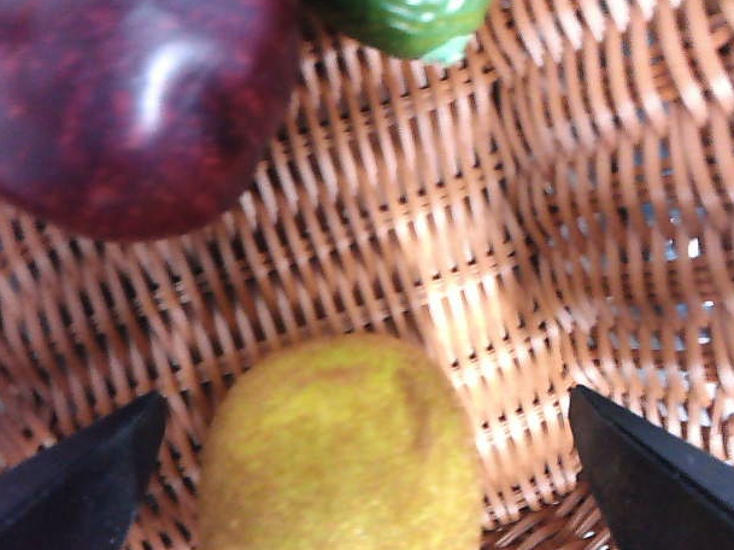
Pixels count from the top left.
In this picture, how far from the camera is point column 315, row 540? Roughly 9.3 centimeters.
Point column 369, row 474 and point column 456, row 310: which of them is farther from the lens? Point column 456, row 310, I'd say.
Is point column 43, row 92 further back in the scene than point column 364, row 477? Answer yes or no. No
What's the 3D distance point column 364, row 477 to point column 188, row 146? Estimated: 6.2 centimeters.
